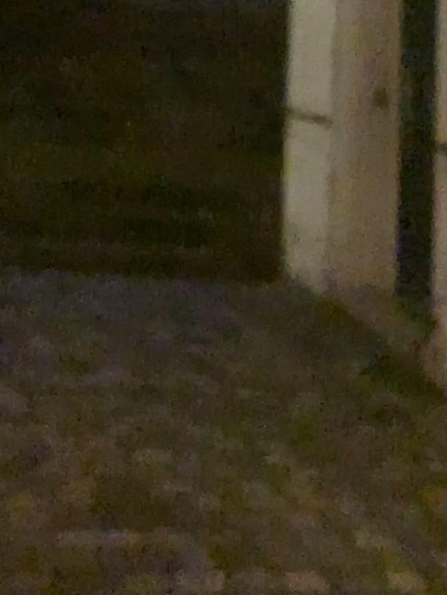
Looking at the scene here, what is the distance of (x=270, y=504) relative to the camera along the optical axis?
2.66 m

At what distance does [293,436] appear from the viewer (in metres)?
3.17

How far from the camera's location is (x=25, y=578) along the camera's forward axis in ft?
7.27

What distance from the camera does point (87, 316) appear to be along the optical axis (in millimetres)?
4415

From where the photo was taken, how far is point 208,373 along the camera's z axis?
373 centimetres

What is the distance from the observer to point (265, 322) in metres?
4.50
